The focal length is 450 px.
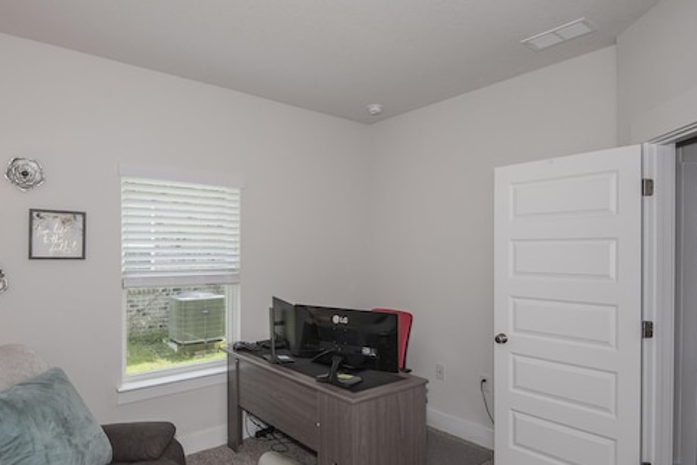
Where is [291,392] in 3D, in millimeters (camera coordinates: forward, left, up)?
(2647, 350, -974)

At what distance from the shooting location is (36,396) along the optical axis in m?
1.87

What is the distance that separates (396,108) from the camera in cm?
408

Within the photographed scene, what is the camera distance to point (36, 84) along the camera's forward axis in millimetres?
2634

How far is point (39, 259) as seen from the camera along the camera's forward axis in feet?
8.48

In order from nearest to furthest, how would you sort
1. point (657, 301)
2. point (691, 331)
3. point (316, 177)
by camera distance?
1. point (657, 301)
2. point (691, 331)
3. point (316, 177)

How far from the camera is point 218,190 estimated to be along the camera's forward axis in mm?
3447

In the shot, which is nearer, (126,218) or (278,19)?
(278,19)

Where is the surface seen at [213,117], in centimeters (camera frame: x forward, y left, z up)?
(342, 104, 88)

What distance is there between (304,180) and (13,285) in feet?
7.63

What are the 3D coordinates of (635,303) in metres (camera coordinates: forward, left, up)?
(2.49, -1.52, -0.38)

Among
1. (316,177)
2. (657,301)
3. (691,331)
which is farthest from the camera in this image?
(316,177)

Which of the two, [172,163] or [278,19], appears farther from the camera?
[172,163]

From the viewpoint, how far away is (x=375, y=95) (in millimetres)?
3725

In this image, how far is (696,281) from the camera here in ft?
9.91

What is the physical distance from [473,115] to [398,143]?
792mm

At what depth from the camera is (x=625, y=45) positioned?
2.79 m

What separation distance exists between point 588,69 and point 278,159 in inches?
90.7

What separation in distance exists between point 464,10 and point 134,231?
96.4 inches

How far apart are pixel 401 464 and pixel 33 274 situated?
2.42m

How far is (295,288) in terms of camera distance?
12.7 ft

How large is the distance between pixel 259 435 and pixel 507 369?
1.96 meters
